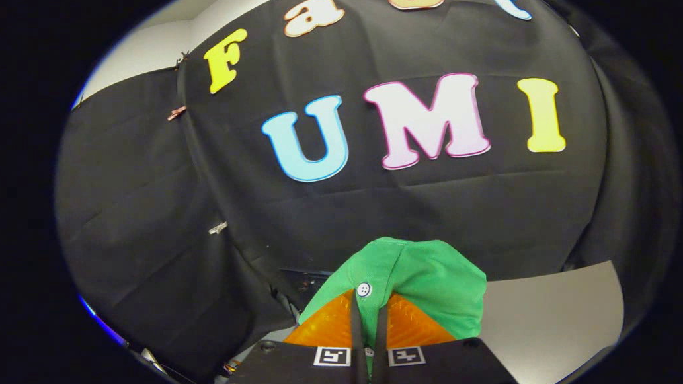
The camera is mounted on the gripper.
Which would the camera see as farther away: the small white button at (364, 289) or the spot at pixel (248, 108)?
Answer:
The spot at pixel (248, 108) is deeper.
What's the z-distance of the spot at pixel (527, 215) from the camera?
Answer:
Maybe 22.6 inches.
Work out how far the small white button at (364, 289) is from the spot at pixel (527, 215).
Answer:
Best guess: 31.6 inches.
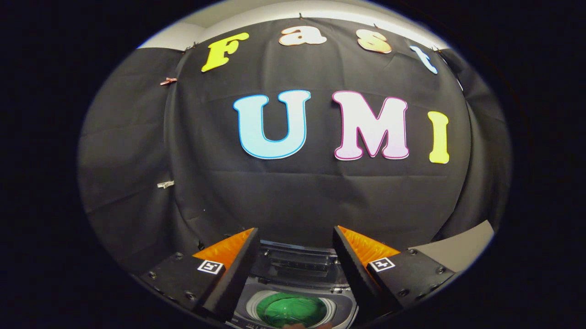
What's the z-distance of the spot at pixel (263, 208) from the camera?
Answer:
Maybe 24.8 inches.
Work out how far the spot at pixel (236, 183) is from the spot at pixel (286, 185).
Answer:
Best guess: 8.8 inches.
